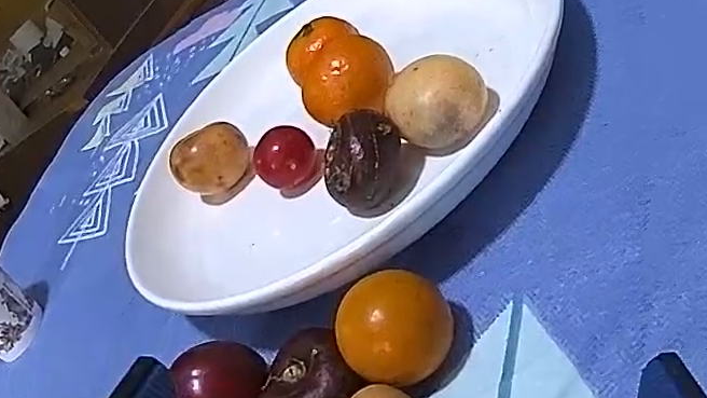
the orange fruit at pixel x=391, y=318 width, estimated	1.5 inches
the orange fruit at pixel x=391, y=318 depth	7.9 inches
